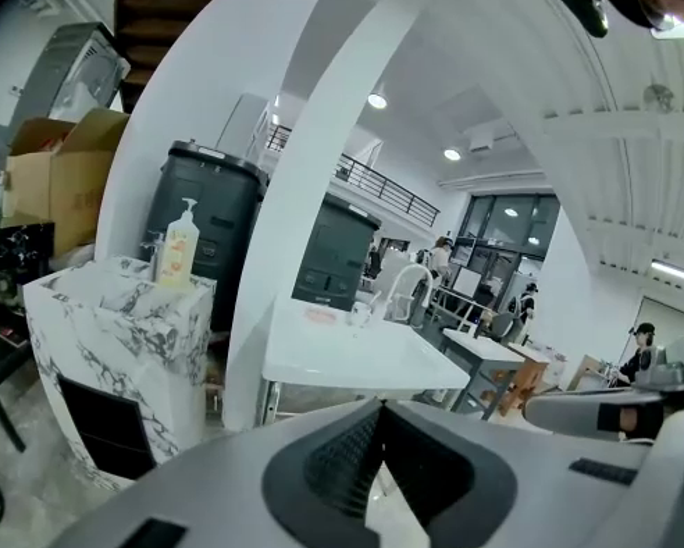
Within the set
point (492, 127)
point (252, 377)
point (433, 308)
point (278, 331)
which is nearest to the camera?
point (278, 331)

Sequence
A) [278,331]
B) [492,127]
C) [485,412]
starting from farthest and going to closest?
[492,127], [485,412], [278,331]

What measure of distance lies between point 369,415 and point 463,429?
42 millimetres

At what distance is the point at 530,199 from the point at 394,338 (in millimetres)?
6725

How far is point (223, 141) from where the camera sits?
1769 millimetres

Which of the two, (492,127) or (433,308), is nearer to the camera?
(433,308)

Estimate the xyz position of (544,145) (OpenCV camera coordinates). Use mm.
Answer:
(1720, -1236, 1217)

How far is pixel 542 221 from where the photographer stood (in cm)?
404.3

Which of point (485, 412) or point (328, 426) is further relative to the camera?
point (485, 412)

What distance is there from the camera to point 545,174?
1.49m

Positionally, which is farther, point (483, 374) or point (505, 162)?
point (505, 162)

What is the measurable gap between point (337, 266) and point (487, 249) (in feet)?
20.30

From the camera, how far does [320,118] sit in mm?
754

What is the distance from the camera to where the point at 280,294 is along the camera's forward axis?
0.87 m

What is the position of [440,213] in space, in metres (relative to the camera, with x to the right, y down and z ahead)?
(3.476, -2.277, 6.997)

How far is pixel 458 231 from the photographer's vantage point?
262.40 inches

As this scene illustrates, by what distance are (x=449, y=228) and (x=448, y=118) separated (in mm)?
3620

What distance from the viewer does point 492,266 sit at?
5.21 m

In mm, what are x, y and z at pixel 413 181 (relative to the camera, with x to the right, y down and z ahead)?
(2313, -3173, 6572)

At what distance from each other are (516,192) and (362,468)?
7.23 metres

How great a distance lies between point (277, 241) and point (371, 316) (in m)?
0.50

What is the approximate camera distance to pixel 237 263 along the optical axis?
3.710ft

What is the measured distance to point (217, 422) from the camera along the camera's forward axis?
0.89 meters
